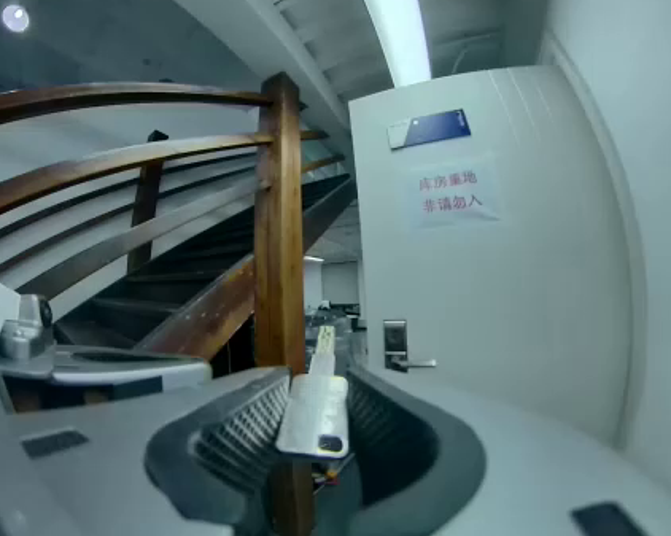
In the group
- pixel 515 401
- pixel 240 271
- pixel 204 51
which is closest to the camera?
pixel 515 401

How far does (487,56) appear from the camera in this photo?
3.262 ft

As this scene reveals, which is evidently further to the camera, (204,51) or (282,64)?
(204,51)

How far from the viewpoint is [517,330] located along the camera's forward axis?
1.991ft

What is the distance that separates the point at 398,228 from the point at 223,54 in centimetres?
195.5

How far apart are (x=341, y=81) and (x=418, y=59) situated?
639 mm

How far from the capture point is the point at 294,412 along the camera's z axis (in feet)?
0.305

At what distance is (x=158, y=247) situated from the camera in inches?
64.40

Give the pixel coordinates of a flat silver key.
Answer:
(320, 398)

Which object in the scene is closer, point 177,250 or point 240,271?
point 240,271

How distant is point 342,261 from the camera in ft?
14.594

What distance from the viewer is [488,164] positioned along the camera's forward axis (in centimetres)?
64.9

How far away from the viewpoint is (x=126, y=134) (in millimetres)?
1328

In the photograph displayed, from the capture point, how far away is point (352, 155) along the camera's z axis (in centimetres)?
181.0

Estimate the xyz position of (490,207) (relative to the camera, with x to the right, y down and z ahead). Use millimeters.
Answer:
(472, -174, 649)

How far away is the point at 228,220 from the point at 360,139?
1710mm

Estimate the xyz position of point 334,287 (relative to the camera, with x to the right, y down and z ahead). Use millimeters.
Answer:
(-13, 362, 4513)

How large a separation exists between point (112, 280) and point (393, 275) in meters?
1.892
